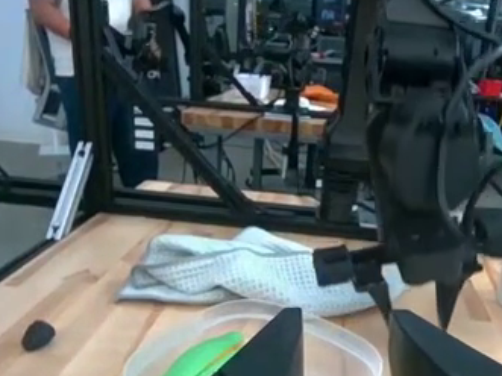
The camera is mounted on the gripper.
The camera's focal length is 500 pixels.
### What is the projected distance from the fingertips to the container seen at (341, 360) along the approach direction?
The container seen at (341, 360) is 10.5 in ahead.

